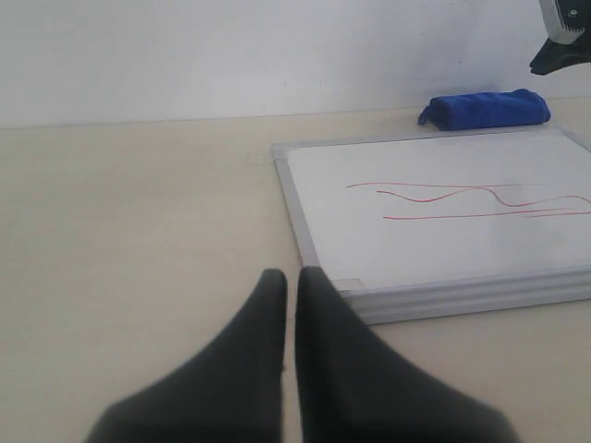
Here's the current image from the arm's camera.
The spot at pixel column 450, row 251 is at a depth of 0.406 meters.
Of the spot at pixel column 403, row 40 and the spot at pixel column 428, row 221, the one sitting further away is the spot at pixel column 403, row 40.
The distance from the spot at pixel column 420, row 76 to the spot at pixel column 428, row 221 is 0.341 meters.
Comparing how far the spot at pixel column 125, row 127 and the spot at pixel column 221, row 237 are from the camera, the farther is the spot at pixel column 125, row 127.
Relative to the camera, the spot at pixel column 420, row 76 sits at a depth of 0.703 meters.
